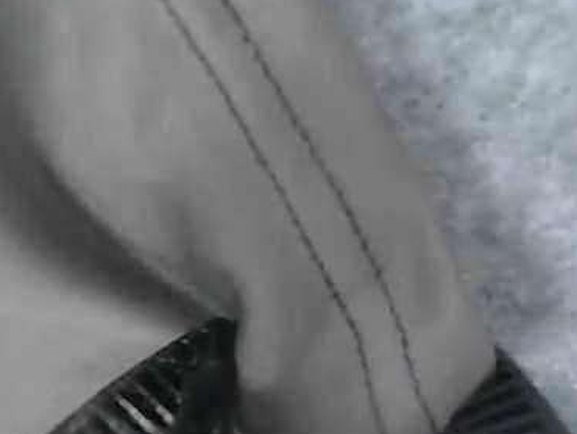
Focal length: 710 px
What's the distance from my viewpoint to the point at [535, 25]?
Looks like 9.7 centimeters.
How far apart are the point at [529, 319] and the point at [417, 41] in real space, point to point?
The distance is about 4.6 centimeters.
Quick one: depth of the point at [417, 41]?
Close to 10.0 centimeters.
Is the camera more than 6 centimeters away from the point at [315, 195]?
Yes.
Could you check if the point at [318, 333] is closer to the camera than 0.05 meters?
No.
